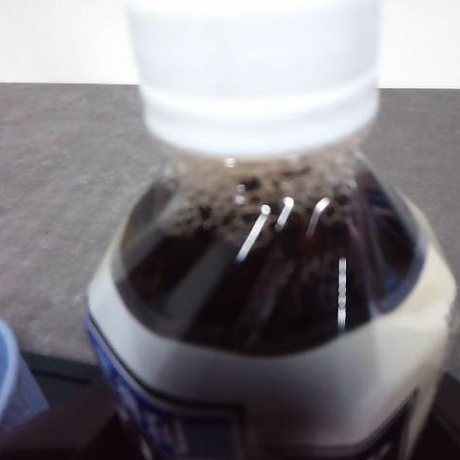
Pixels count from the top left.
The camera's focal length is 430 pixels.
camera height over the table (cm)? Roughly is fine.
23 cm
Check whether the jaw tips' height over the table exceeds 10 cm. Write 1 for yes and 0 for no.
1
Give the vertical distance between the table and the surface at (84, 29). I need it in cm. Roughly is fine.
7 cm
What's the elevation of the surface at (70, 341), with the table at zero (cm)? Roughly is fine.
0 cm
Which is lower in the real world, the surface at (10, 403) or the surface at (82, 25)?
the surface at (82, 25)
